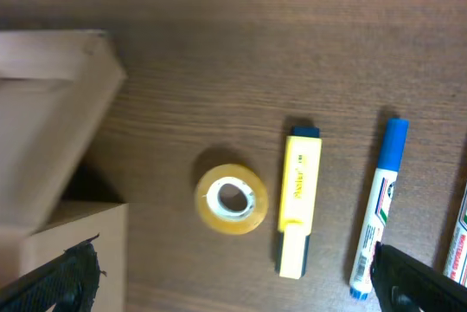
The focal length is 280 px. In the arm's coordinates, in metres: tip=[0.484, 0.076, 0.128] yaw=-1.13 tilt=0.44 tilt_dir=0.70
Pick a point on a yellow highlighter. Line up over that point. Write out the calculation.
Yellow highlighter: at (303, 142)
Where the gripper would land: (256, 199)
Error right in the image ≈ 0.036 m
Error up in the image ≈ 0.044 m
Image right, in the arm's axes = (cos(yaw), sin(yaw)) = (cos(-1.13), sin(-1.13)) = (0.427, -0.904)
Image up, in the arm's axes = (-sin(yaw), cos(yaw)) = (0.904, 0.427)
Move = error right × image right + error up × image up = 0.036 × (0.427, -0.904) + 0.044 × (0.904, 0.427) = (0.055, -0.014) m
Goal = tip + move = (0.484, 0.076) + (0.055, -0.014) = (0.539, 0.062) m
Length of the move = √(0.055² + (-0.014)²) = 0.057 m
Already lined up (within 0.02 m)? 0.057 ≥ 0.02, so no
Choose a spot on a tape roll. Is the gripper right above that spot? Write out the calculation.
Tape roll: at (234, 222)
Where the gripper would land: (256, 199)
Error right in the image ≈ -0.017 m
Error up in the image ≈ -0.019 m
Image right, in the arm's axes = (cos(yaw), sin(yaw)) = (cos(-1.13), sin(-1.13)) = (0.427, -0.904)
Image up, in the arm's axes = (-sin(yaw), cos(yaw)) = (0.904, 0.427)
Move = error right × image right + error up × image up = -0.017 × (0.427, -0.904) + (-0.019) × (0.904, 0.427) = (-0.024, 0.007) m
Goal = tip + move = (0.484, 0.076) + (-0.024, 0.007) = (0.460, 0.083) m
Length of the move = √((-0.024)² + 0.007²) = 0.025 m
Lined up (within 0.02 m)? 0.025 ≥ 0.02, so no
